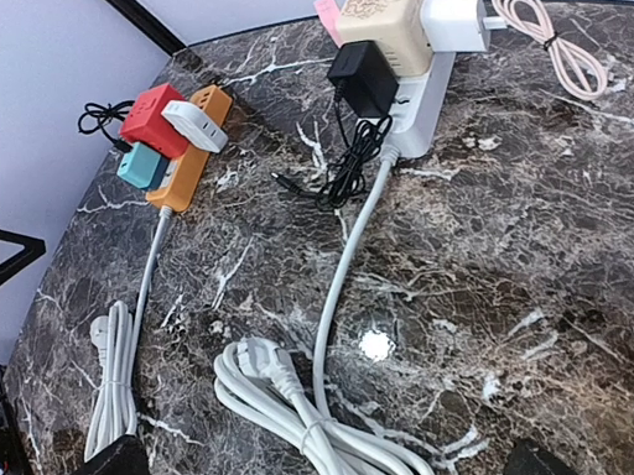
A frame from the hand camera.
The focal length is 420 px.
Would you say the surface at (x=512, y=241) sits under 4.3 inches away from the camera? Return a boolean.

False

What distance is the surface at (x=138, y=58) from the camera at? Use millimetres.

744 millimetres

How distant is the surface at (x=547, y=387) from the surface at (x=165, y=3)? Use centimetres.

78.9 centimetres

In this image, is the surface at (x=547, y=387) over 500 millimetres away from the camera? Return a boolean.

False

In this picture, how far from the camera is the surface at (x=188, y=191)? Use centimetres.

44.7 centimetres

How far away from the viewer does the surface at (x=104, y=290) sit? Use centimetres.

48.5 centimetres

